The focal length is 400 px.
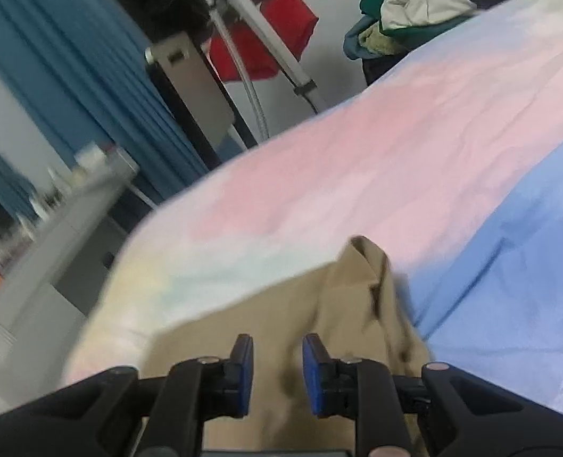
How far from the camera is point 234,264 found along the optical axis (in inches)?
16.98

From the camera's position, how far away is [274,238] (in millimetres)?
426

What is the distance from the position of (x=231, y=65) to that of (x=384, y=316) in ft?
4.230

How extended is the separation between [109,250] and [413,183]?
2075 millimetres

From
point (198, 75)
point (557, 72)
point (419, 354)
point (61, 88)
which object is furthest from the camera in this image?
point (61, 88)

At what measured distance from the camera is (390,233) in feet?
1.044

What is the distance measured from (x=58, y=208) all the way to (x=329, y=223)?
1.397 metres

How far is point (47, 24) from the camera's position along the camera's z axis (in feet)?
5.285

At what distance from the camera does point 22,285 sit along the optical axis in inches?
43.27

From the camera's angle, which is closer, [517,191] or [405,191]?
[517,191]

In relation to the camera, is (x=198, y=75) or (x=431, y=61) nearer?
(x=431, y=61)

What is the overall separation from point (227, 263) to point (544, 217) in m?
0.327

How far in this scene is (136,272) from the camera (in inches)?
22.29

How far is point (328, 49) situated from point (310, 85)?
596 mm

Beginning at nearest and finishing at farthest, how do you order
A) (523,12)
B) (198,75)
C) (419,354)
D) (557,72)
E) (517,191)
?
(419,354) < (517,191) < (557,72) < (523,12) < (198,75)

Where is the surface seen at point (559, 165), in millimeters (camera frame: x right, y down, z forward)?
(214, -52, 248)

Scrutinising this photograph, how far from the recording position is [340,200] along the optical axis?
400 mm

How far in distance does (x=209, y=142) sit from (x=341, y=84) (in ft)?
2.727

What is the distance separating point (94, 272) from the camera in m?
1.975

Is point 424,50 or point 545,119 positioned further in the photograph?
point 424,50

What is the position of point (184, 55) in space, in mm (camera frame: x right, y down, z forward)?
(-300, -548, 1138)

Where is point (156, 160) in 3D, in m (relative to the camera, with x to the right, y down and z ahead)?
(-0.671, -0.373, 2.040)

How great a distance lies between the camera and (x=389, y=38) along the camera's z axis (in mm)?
1178
